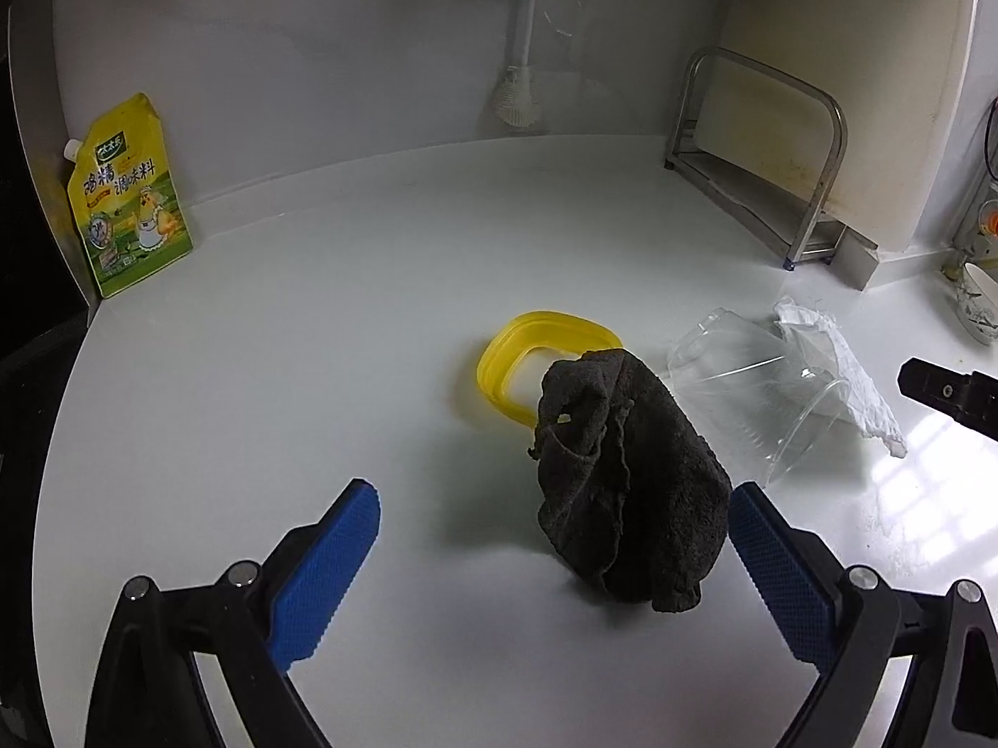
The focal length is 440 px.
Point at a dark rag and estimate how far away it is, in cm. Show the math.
Location: (634, 509)
Edges: (549, 539), (695, 432)
Size in pixels = √((695 - 549)² + (539 - 432)²) = 181 px
Real size ≈ 7.7 cm
Distance from the camera = focal length · real size / size in pixels = 440 · 7.7 / 181 = 18.7 cm
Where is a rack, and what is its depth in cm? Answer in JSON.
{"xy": [796, 231], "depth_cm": 36.6}
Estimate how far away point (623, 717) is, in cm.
13.4
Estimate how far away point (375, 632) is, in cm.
14.7
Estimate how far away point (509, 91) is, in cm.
36.1
